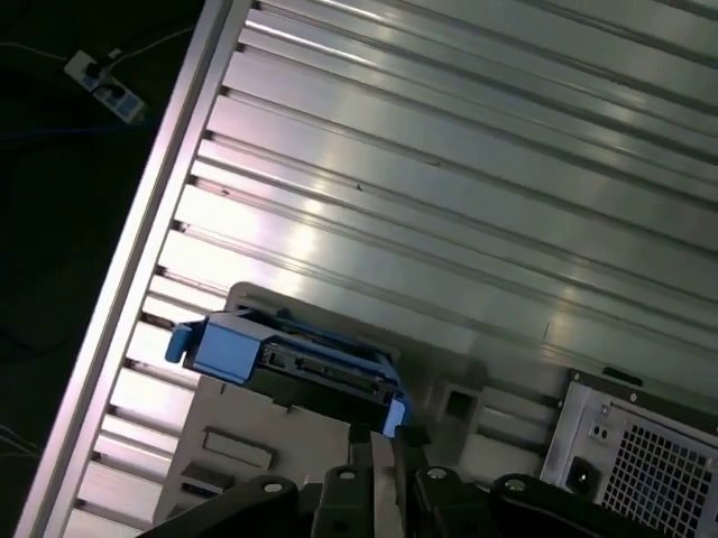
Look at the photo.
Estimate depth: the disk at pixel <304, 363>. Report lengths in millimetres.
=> Around 211 millimetres.
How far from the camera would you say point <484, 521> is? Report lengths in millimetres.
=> That's 88 millimetres.
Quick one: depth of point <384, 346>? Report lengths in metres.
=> Maybe 0.351 metres.
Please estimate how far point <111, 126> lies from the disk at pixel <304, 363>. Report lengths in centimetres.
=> About 124.1 centimetres apart.
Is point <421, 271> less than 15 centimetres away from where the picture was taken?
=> no
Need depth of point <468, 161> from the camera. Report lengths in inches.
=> 14.7 inches from the camera.
